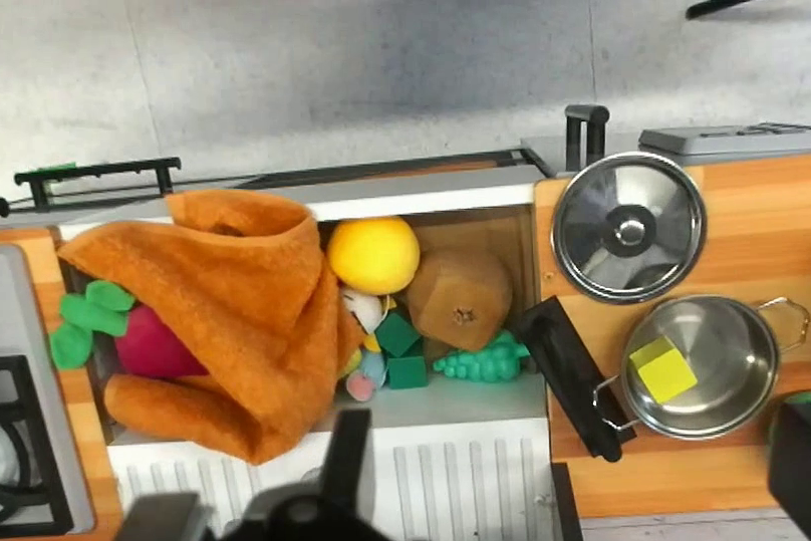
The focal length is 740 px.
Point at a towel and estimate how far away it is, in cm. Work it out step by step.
Location: (226, 271)
Edge pixels: (171, 225), (272, 458)
Apparent span = sqrt((272 - 171)**2 + (458 - 225)**2) = 254 px
Real span ~ 16.8 cm
Depth = focal length * real span / apparent span = 740 * 16.8 / 254 = 48.9 cm
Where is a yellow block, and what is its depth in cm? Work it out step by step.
Location: (667, 379)
Edge pixels: (648, 344), (676, 394)
Apparent span = sqrt((676 - 648)**2 + (394 - 344)**2) = 57 px
Real span ~ 3.8 cm
Depth = focal length * real span / apparent span = 740 * 3.8 / 57 = 49.3 cm
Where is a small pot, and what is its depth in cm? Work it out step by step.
Location: (717, 329)
Edge pixels: (699, 439), (703, 296)
Apparent span = sqrt((703 - 699)**2 + (439 - 296)**2) = 143 px
Real span ~ 10.0 cm
Depth = focal length * real span / apparent span = 740 * 10.0 / 143 = 51.7 cm
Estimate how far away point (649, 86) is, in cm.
100.6
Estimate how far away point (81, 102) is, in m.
1.042
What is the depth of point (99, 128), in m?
1.055
